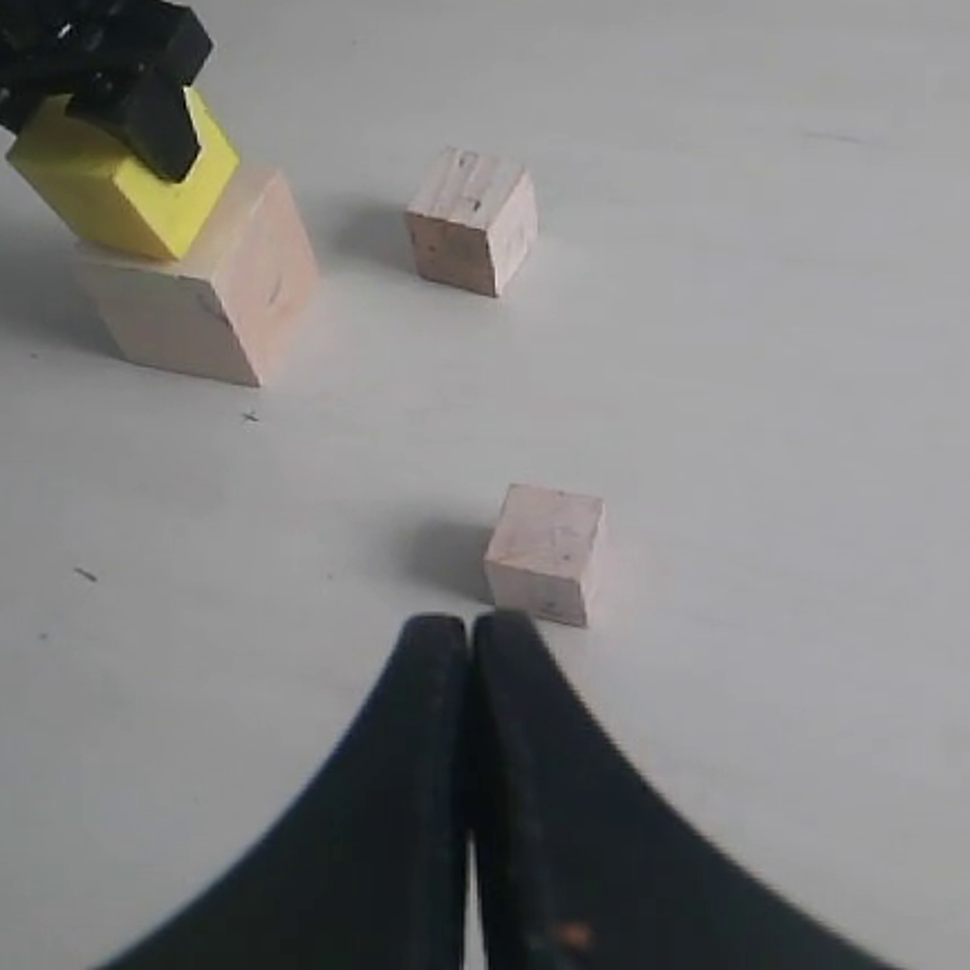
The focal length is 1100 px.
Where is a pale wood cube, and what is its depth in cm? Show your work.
Position in the image: (471, 218)
Edge pixels: (455, 284), (490, 157)
Span in pixels = sqrt((490 - 455)^2 + (284 - 157)^2) = 132 px
Real span ≈ 6.7 cm
Depth = focal length * real span / span in pixels = 1100 * 6.7 / 132 = 55.8 cm
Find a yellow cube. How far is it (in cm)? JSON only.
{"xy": [84, 173], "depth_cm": 45.8}
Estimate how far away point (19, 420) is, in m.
0.571
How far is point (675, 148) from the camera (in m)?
0.618
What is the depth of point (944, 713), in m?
0.406
